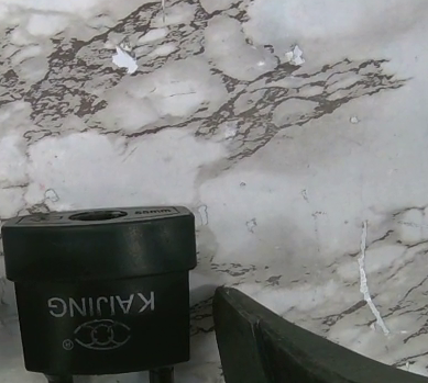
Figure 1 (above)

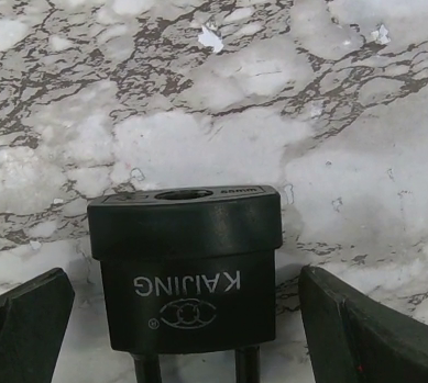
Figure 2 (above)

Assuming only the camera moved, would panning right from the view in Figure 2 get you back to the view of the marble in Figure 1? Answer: yes
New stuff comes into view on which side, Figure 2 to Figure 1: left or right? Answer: right
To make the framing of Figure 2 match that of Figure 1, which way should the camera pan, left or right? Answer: right
